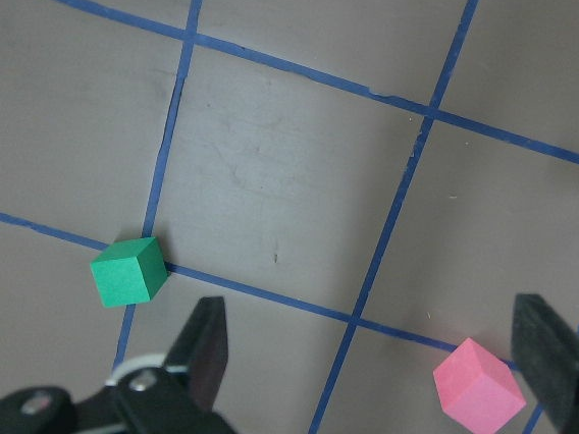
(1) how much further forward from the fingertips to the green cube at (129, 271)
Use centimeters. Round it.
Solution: about 27 centimeters
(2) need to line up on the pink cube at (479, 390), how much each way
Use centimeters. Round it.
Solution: right 12 centimeters, down 21 centimeters
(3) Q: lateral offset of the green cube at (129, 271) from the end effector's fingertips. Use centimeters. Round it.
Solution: left 21 centimeters
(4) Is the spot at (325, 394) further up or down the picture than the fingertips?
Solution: down
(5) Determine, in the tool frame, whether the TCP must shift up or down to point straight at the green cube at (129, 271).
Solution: down
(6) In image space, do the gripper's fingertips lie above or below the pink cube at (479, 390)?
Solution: above
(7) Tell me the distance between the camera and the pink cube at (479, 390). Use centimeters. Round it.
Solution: about 46 centimeters
